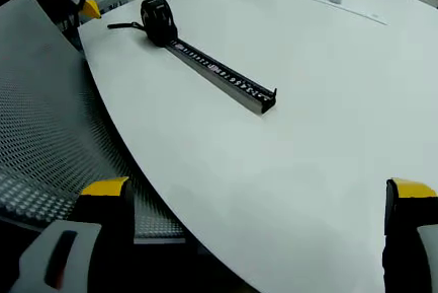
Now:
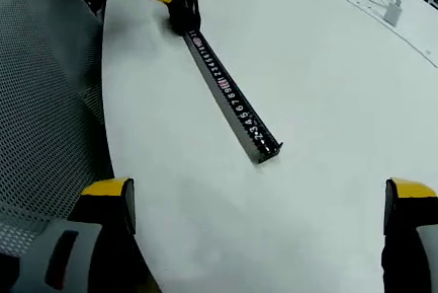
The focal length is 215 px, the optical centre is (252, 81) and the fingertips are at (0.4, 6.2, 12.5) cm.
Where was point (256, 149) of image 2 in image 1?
[256, 102]
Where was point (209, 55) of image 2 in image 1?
[194, 52]
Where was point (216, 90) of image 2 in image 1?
[209, 74]
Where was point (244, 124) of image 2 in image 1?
[241, 88]
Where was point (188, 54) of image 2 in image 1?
[174, 57]
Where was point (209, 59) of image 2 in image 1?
[195, 55]
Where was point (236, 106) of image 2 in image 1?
[229, 79]
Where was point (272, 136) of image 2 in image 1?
[266, 89]
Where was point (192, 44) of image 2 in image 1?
[175, 49]
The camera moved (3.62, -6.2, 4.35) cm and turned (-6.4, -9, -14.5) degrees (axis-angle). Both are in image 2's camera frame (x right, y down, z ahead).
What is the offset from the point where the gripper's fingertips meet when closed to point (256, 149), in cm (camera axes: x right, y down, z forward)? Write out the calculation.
In image 1: (256, 102)
Lens distortion: small
Corrected for the turn = (256, 102) rotated by (6.4, 9, 14.5) degrees = (287, 83)
Disparity in y = 83 - 149 = -66 px
Pixels from centre = 83 - 81 = 2 px
Depth = (focal length * move down - pixels from centre * move ahead) / disparity = (215 * (-6.2) - 2 * 4.35) / (-66) = (-1333 - 8.7) / (-66) = -1341.7 / (-66) = 20.3 cm
Right of the camera = (x - centre x) * depth / focal length = (256 - 252) * 20.3 / 215 = 0.4 cm
Down from the camera = (y - centre y) * depth / focal length = (149 - 81) * 20.3 / 215 = 6.4 cm
Offset = (right, down, depth) - fingertips = (0.4, 6.4, 20.3) - (0.4, 6.2, 12.5) = (0.0, 0.2, 7.8) cm
Would the fingertips close on that exact spot? no
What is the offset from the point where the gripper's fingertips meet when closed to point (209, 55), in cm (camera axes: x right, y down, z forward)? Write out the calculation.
In image 1: (194, 52)
Lens distortion: small
Corrected for the turn = (194, 52) rotated by (6.4, 9, 14.5) degrees = (240, 19)
Disparity in y = 19 - 55 = -36 px
Pixels from centre = 19 - 81 = -62 px
Depth = (focal length * move down - pixels from centre * move ahead) / disparity = (215 * (-6.2) - (-62) * 4.35) / (-36) = (-1333 - (-269.7)) / (-36) = -1063.3 / (-36) = 29.5 cm
Right of the camera = (x - centre x) * depth / focal length = (209 - 252) * 29.5 / 215 = -5.9 cm
Down from the camera = (y - centre y) * depth / focal length = (55 - 81) * 29.5 / 215 = -3.6 cm
Offset = (right, down, depth) - fingertips = (-5.9, -3.6, 29.5) - (0.4, 6.2, 12.5) = (-6.3, -9.8, 17.0) cm
Would the fingertips close on that exact spot? no
